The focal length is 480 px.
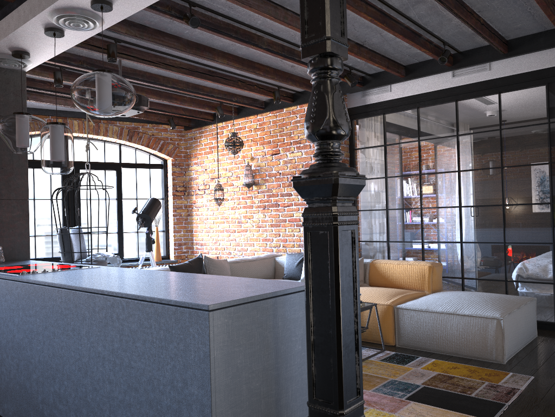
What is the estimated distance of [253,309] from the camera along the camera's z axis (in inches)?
69.6

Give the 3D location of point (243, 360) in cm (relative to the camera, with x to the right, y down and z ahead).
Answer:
(-12, 53, 172)

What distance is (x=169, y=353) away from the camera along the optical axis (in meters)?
1.75

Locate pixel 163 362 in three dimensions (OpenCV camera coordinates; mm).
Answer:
(-422, 556, 1776)

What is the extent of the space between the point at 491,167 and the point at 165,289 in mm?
3933

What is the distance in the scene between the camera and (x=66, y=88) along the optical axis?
217 inches

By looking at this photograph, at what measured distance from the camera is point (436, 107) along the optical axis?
5218 mm

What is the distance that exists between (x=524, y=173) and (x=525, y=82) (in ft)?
2.87

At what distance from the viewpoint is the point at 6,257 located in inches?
152

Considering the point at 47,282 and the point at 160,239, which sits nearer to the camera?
the point at 47,282

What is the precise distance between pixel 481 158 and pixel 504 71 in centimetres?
87

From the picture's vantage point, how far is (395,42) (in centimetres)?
447

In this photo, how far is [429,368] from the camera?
11.4 ft

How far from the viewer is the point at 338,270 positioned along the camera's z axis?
1616mm

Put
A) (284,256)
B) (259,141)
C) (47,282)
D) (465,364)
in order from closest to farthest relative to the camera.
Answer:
1. (47,282)
2. (465,364)
3. (284,256)
4. (259,141)

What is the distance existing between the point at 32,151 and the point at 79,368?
202 centimetres

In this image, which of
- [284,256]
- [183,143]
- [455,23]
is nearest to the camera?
[455,23]

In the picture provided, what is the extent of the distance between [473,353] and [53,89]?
501 centimetres

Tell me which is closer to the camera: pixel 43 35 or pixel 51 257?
pixel 43 35

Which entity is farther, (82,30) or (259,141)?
(259,141)

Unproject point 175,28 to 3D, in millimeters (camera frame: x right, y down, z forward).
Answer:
(-847, -1523, 4004)

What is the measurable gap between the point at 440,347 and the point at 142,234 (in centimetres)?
4211

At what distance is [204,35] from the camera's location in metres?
4.16
